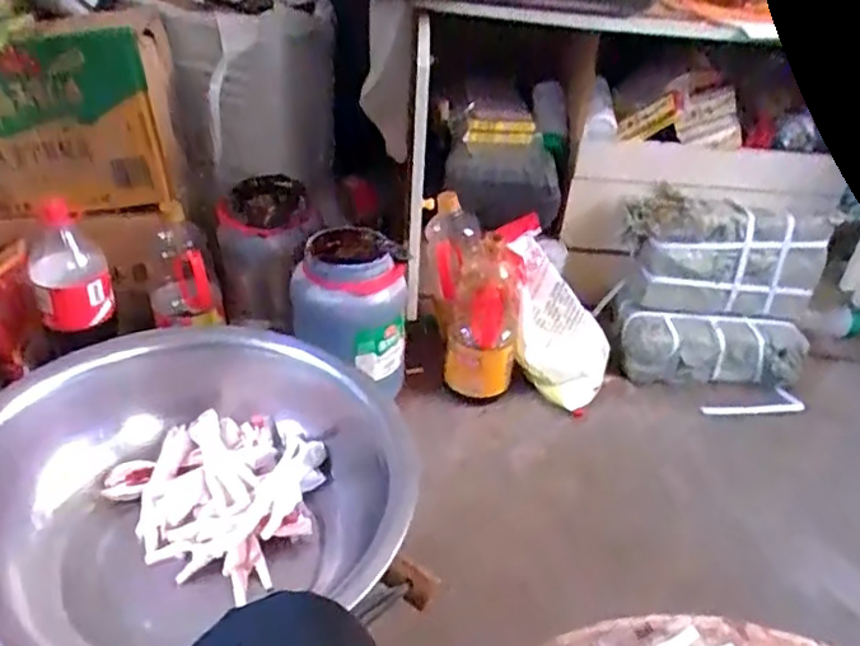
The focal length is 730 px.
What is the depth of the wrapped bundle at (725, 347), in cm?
127.1
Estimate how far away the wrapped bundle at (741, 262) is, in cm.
128.0
